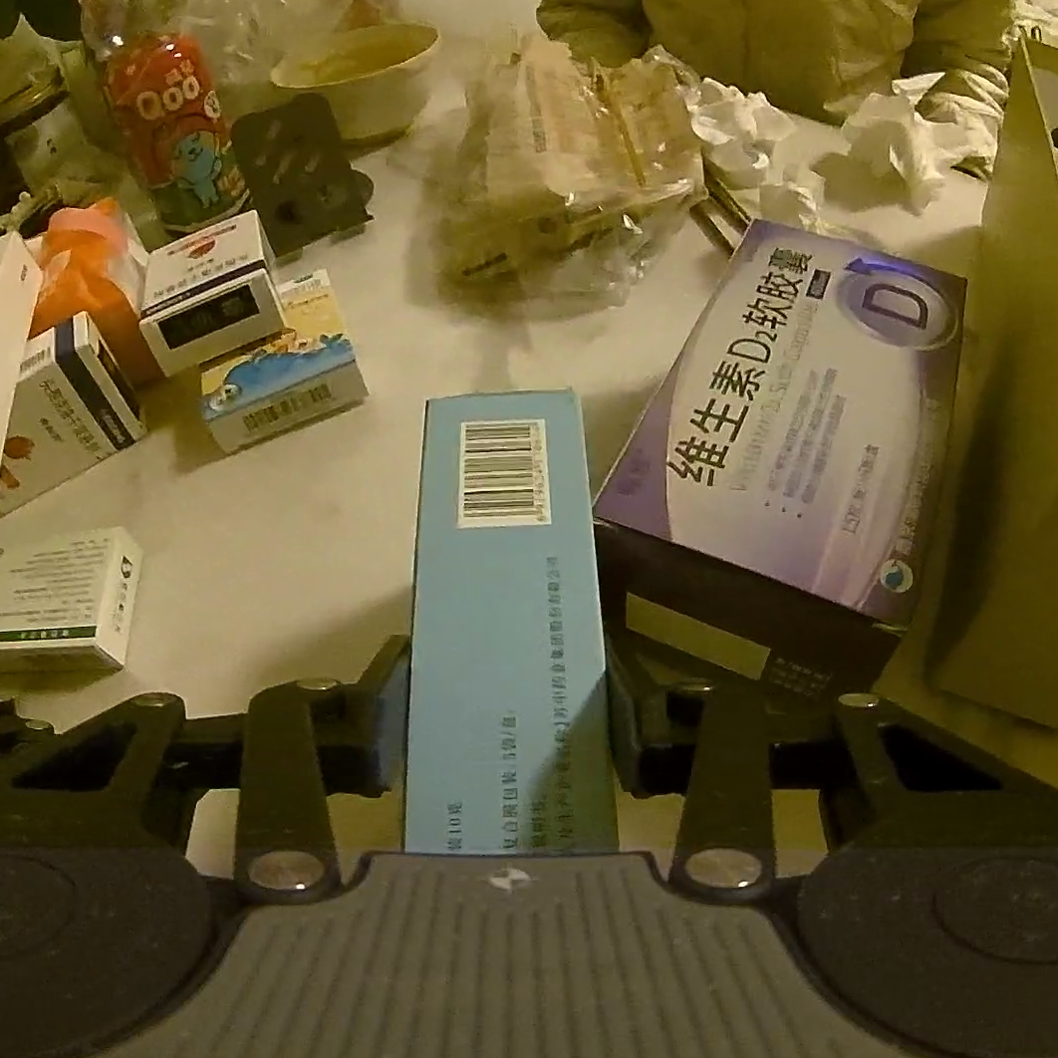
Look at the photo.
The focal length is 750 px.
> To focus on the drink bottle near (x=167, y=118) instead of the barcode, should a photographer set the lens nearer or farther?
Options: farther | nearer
farther
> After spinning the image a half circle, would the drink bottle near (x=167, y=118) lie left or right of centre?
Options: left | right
right
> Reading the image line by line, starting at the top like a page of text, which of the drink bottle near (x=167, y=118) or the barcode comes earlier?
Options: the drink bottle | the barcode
the drink bottle
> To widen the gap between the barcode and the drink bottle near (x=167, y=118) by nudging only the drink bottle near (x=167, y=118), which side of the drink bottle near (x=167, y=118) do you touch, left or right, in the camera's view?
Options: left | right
right
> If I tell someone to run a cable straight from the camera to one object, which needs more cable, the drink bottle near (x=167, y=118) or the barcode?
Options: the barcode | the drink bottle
the drink bottle
